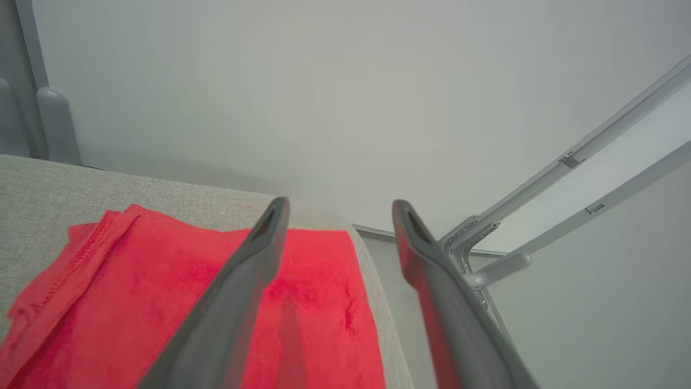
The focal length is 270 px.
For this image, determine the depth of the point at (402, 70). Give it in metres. 0.442 m
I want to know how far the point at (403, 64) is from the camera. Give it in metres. 0.433 m
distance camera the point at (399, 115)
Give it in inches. 20.0 in
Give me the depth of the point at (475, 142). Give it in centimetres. 59.2 cm
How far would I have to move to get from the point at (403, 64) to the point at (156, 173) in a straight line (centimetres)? 51.2 cm
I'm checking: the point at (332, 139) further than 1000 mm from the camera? No
